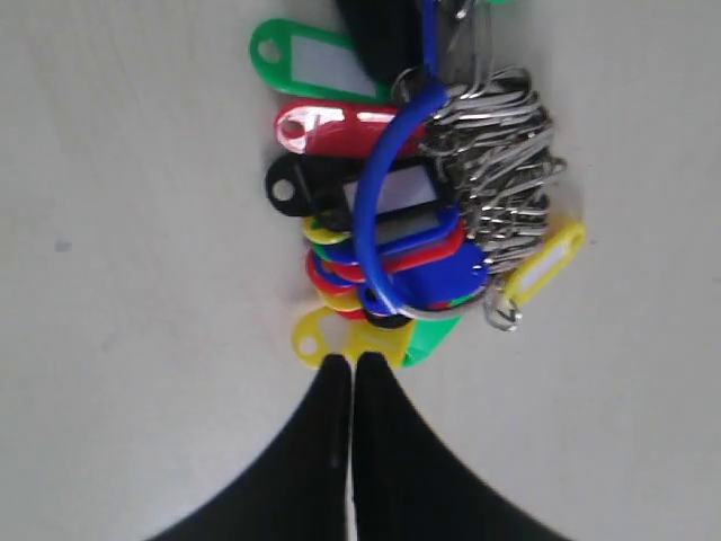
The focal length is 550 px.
How far from the camera would you say point (149, 387) is? Answer in a sentence.
Point (149, 387) has a depth from the camera of 19.9cm.
Could you figure out which of point (696, 250) and point (577, 481) is farther away? Answer in a sentence.
In this photo, of point (696, 250) and point (577, 481), the more distant one is point (577, 481).
For this image, determine the depth of point (58, 129). Answer in a sentence.
Point (58, 129) sits 15.7cm from the camera.
How far does the camera sit from point (357, 36)? Answer in a sentence.
Relative to the camera, point (357, 36) sits at a depth of 16.4cm.
Measured from the camera, is point (660, 413) farther than point (100, 408)?
Yes
